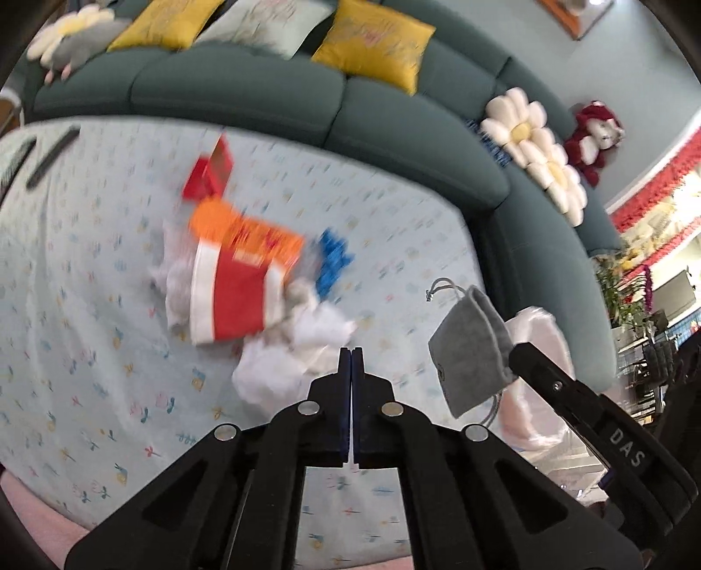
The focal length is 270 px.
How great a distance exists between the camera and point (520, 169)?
3.362 ft

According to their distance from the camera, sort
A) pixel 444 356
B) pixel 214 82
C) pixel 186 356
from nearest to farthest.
1. pixel 444 356
2. pixel 186 356
3. pixel 214 82

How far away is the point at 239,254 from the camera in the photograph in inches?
8.88

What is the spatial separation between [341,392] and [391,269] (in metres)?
0.278

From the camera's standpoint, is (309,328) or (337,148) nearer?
(309,328)

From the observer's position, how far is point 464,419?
295 mm

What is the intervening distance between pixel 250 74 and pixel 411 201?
2.128 feet

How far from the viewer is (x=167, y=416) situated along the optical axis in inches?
7.04

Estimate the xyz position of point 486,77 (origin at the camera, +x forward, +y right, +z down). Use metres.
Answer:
(0.960, 0.700, -1.079)

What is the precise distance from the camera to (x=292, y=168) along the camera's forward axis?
37.8 cm

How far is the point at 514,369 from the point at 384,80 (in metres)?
1.108

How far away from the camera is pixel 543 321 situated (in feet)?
1.391

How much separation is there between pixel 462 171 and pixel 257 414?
91.7 centimetres

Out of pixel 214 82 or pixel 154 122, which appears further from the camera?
pixel 214 82

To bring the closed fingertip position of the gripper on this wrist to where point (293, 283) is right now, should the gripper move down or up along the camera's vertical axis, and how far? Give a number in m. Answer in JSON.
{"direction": "up", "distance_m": 0.037}

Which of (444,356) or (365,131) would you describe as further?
(365,131)

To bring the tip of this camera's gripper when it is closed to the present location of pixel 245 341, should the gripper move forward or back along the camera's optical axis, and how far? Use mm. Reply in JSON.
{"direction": "forward", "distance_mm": 102}

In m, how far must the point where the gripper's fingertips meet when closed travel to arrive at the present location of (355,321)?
0.171

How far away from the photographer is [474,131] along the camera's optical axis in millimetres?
963

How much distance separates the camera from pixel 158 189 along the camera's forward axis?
10.67 inches

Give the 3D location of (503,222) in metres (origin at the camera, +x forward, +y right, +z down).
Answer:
(0.868, 0.561, -0.231)

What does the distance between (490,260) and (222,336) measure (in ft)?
3.204

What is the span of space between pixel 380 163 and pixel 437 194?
0.260 metres

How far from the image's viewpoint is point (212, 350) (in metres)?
0.226

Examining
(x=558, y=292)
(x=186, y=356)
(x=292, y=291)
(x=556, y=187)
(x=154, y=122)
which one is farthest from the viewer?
(x=556, y=187)

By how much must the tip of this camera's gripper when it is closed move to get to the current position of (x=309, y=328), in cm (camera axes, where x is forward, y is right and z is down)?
(12.0, -3.9, 0.6)

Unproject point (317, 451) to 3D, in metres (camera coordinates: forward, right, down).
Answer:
(0.066, -0.010, 0.047)
